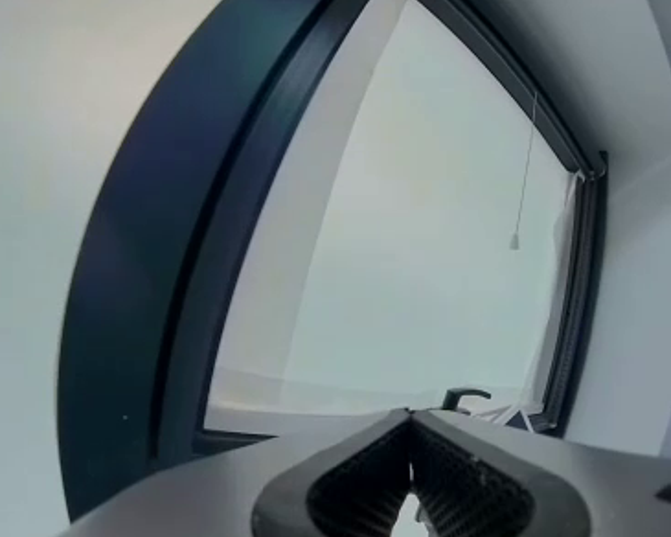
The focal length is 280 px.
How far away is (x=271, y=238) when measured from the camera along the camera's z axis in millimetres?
336

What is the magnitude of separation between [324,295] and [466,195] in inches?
12.38

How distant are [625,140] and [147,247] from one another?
42.70 inches

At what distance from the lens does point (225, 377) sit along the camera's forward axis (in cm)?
31.8

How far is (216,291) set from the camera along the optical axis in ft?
0.785

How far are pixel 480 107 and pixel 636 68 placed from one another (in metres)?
0.415

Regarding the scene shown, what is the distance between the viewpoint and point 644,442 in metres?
0.326

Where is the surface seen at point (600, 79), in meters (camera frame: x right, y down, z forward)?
(0.604, -0.474, 0.395)

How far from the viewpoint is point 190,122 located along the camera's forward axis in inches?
7.95

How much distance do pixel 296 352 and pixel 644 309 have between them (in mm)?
804

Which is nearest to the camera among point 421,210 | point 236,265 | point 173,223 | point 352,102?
point 173,223

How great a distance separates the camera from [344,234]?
0.373m

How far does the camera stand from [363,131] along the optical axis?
37.4cm

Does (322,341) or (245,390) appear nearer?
(245,390)

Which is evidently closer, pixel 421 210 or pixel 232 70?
pixel 232 70

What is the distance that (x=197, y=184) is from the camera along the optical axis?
0.688 feet

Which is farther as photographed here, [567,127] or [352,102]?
[567,127]

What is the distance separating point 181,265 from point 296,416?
247 mm

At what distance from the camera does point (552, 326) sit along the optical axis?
583 millimetres

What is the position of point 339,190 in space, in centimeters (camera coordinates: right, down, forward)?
(0.3, -10.4, 36.6)

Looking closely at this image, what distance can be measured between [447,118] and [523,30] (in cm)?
32.8

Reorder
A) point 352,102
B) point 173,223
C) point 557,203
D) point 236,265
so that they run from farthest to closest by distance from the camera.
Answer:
point 557,203 > point 352,102 > point 236,265 > point 173,223

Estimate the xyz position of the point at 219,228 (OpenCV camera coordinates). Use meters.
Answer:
(-0.099, -0.033, 0.238)
